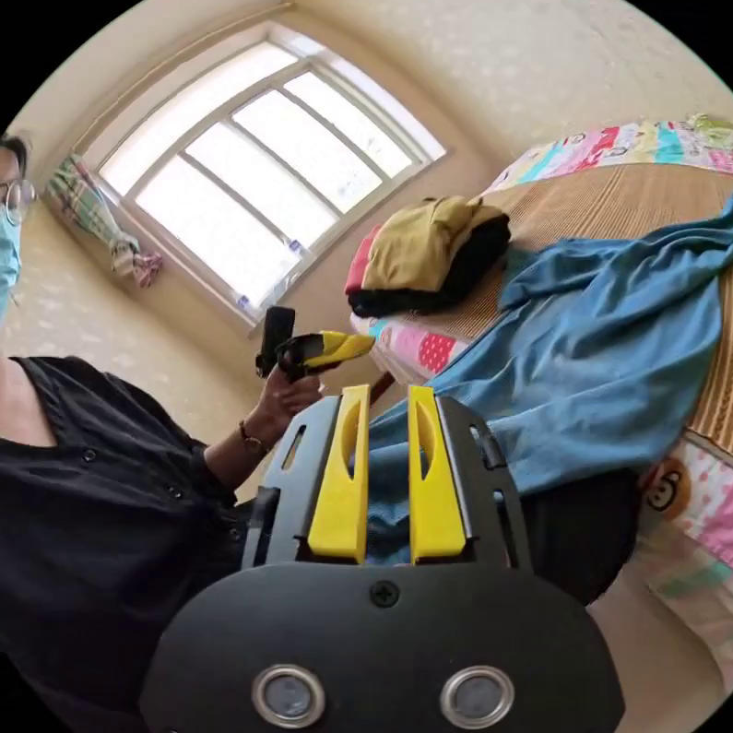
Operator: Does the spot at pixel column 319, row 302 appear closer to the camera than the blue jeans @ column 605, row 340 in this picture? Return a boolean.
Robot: False
